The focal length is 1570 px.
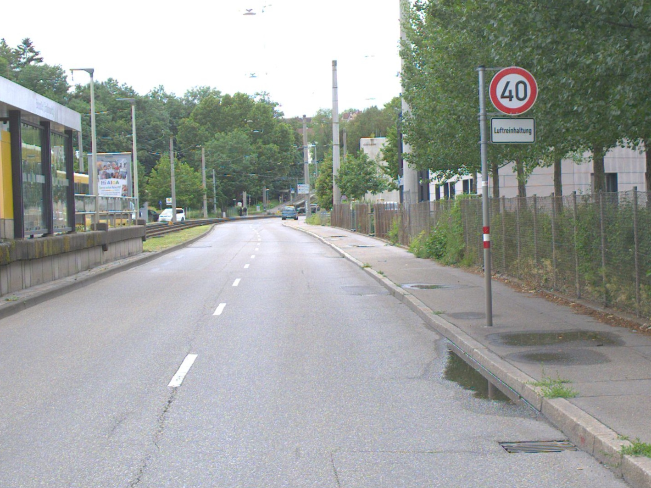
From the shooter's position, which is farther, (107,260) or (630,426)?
(107,260)

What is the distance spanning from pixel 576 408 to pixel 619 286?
31.4 ft

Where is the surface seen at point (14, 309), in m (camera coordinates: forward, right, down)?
(22.99, -4.55, 0.95)

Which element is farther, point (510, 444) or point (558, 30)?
point (558, 30)

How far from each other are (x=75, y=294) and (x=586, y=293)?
9.73 m

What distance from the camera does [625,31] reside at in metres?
18.3

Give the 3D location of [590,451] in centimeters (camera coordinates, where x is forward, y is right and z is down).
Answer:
(1063, 178, 139)

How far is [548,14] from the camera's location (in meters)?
17.3

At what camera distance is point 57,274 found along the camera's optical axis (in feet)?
99.6

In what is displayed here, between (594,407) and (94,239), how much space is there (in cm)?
2443

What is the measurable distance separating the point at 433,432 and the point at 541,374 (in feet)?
9.45

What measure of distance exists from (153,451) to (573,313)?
39.5 ft

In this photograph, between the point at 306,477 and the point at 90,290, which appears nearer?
the point at 306,477

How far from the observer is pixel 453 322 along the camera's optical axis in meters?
21.1

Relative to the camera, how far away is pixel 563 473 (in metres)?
9.67

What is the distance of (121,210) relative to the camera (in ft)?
141

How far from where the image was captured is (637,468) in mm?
9159

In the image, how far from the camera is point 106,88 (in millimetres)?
40390

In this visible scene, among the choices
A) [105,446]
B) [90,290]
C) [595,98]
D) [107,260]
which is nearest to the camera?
[105,446]

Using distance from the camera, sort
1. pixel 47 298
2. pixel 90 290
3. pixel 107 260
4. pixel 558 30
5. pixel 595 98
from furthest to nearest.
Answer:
1. pixel 107 260
2. pixel 90 290
3. pixel 47 298
4. pixel 595 98
5. pixel 558 30

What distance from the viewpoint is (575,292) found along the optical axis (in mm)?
24679

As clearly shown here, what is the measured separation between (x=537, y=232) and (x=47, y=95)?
31.0ft

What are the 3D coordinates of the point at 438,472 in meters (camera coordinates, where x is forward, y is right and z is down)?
(9.93, 0.72, 1.43)
